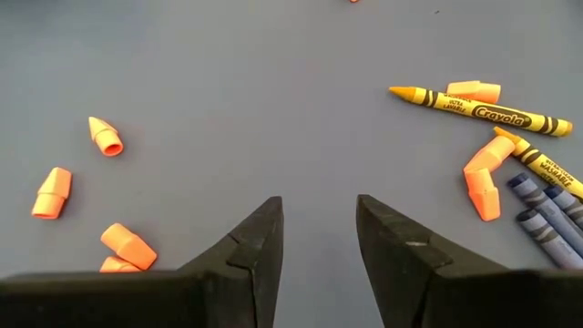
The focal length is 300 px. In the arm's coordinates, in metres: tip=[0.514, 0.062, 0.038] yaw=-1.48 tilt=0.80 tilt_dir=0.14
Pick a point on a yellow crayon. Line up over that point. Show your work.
Yellow crayon: at (539, 123)
Spot straight below the gripper: (316, 233)
Offset right in the image ~ 0.117 m
Offset up in the image ~ 0.055 m
Image right, in the arm's axes = (cos(yaw), sin(yaw)) = (cos(-1.48), sin(-1.48)) = (0.091, -0.996)
Image up, in the arm's axes = (-sin(yaw), cos(yaw)) = (0.996, 0.091)
Move = offset right * image right + offset up * image up = 0.117 * (0.091, -0.996) + 0.055 * (0.996, 0.091) = (0.065, -0.112) m
Goal = tip + move = (0.514, 0.062) + (0.065, -0.112) = (0.579, -0.050) m
Length of the move = sqrt(0.065**2 + (-0.112)**2) = 0.129 m
Lined up to begin with (within 0.02 m)? 0.129 >= 0.02, so no
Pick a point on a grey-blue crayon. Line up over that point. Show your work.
Grey-blue crayon: at (563, 255)
Spot straight below the gripper: (316, 233)
Offset right in the image ~ 0.110 m
Offset up in the image ~ -0.010 m
Image right, in the arm's axes = (cos(yaw), sin(yaw)) = (cos(-1.48), sin(-1.48)) = (0.091, -0.996)
Image up, in the arm's axes = (-sin(yaw), cos(yaw)) = (0.996, 0.091)
Move = offset right * image right + offset up * image up = 0.110 * (0.091, -0.996) + (-0.010) * (0.996, 0.091) = (0.000, -0.110) m
Goal = tip + move = (0.514, 0.062) + (0.000, -0.110) = (0.514, -0.048) m
Length of the move = sqrt(0.000**2 + (-0.110)**2) = 0.110 m
Lined up to begin with (within 0.02 m)? 0.110 >= 0.02, so no
